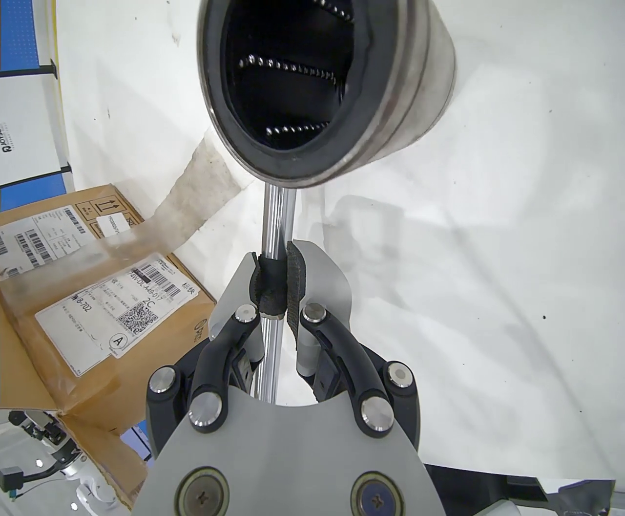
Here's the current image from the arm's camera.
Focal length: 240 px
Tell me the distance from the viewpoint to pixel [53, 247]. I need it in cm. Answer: ~25.0 centimeters.
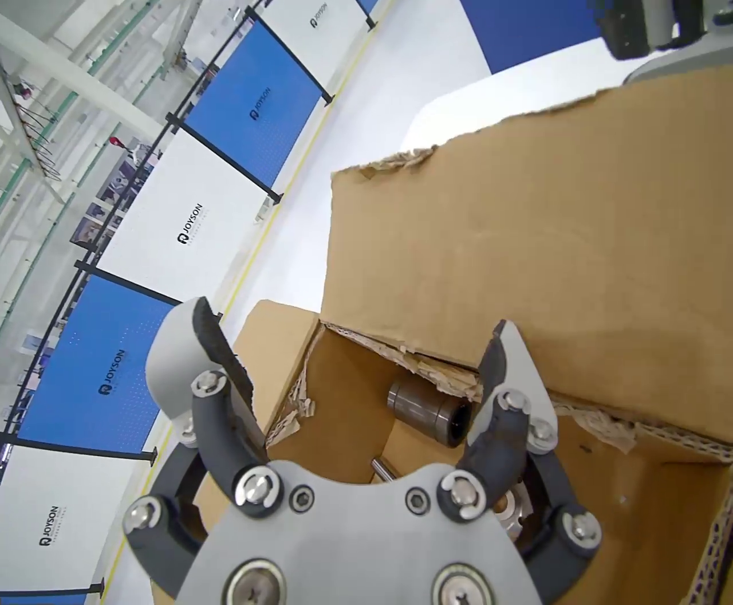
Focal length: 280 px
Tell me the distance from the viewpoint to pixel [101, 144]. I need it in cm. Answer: ~665.7 centimeters.
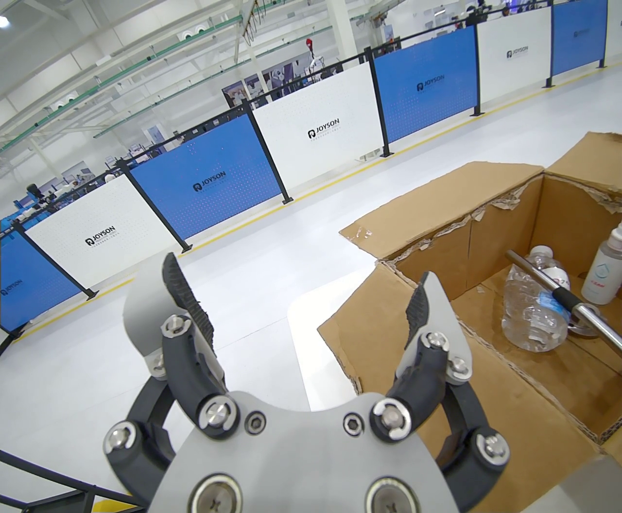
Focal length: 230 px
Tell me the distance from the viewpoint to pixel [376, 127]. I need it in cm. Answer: ~272.5 centimeters.
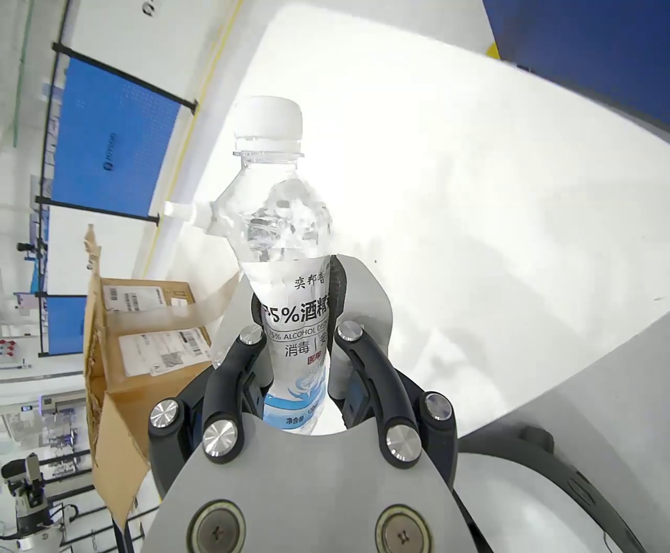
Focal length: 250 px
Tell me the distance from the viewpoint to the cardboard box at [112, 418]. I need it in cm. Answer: ~30.4 centimeters.
